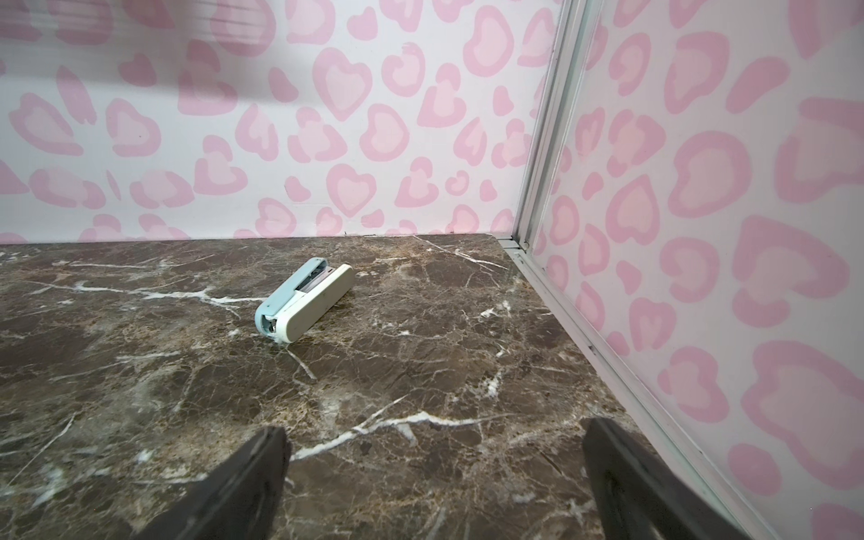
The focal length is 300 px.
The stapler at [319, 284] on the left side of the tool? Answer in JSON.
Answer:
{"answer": true}
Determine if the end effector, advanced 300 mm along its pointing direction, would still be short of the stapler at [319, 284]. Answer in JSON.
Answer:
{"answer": false}
